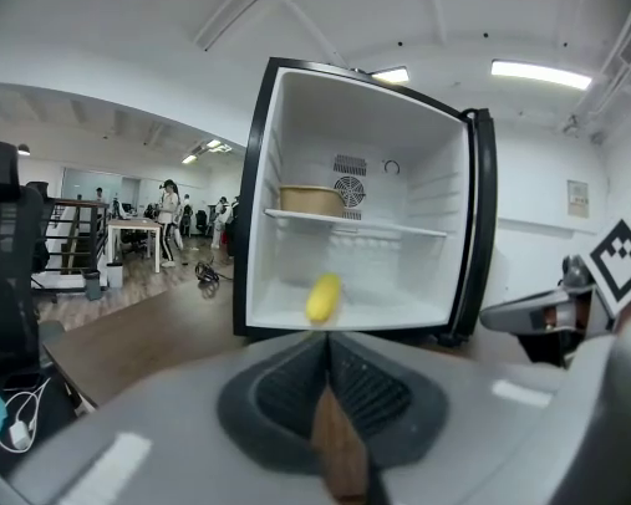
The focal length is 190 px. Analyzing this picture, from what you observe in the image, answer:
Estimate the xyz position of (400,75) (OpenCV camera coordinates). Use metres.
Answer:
(0.969, -2.032, 1.511)

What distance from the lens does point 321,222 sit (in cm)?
33.5

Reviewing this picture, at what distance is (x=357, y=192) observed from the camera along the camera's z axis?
0.478 m

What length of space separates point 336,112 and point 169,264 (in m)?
4.169

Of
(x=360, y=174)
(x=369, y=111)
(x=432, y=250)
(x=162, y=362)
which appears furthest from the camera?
(x=360, y=174)

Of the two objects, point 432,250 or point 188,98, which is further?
point 188,98

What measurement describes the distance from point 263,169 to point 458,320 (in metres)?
0.448

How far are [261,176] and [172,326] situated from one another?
33.2 cm

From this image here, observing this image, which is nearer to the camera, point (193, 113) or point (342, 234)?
point (342, 234)

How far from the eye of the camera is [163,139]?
380.1 cm

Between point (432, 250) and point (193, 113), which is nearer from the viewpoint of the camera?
point (432, 250)

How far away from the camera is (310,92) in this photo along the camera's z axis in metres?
0.275

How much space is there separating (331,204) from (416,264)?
0.283 metres

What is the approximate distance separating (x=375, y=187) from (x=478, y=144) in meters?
0.274

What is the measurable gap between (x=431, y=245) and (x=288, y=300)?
34.3cm

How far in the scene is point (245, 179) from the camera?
0.827ft

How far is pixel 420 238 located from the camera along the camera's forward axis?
0.434m

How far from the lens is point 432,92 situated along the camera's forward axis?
2.005 metres

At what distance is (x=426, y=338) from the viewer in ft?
1.168

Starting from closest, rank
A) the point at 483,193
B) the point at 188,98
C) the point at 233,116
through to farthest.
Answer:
the point at 483,193, the point at 188,98, the point at 233,116

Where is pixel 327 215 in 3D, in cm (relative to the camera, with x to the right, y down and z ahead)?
(2.2, -6.4, 32.3)

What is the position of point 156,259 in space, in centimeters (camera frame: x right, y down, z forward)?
(-285.8, 16.4, 281.2)

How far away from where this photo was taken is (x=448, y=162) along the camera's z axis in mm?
330
